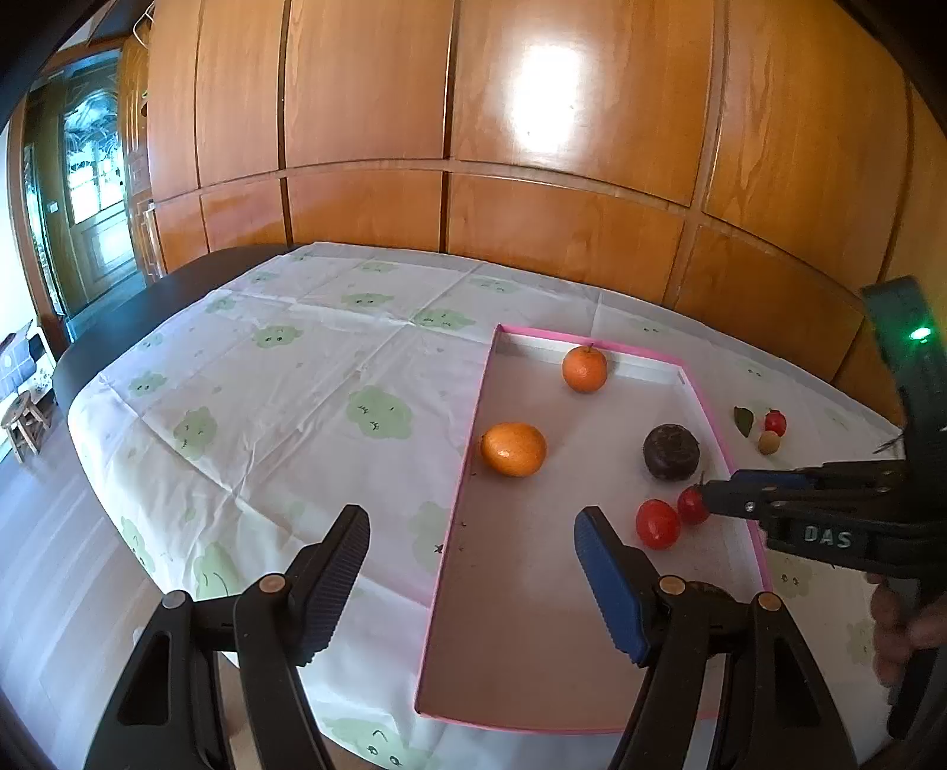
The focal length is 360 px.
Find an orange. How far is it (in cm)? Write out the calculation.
Pixel: (511, 448)
Opposite edges: (480, 450), (546, 450)
Span in pixels = 546 - 480 = 66 px
Physical span ~ 4.0 cm
Distance = focal length * physical span / span in pixels = 360 * 4.0 / 66 = 21.8 cm
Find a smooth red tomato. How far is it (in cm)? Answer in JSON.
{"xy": [774, 420], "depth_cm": 28.7}
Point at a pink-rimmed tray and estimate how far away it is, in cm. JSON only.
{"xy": [521, 651], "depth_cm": 14.9}
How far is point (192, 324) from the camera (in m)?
0.39
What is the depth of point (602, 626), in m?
0.16
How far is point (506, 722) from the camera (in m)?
0.12
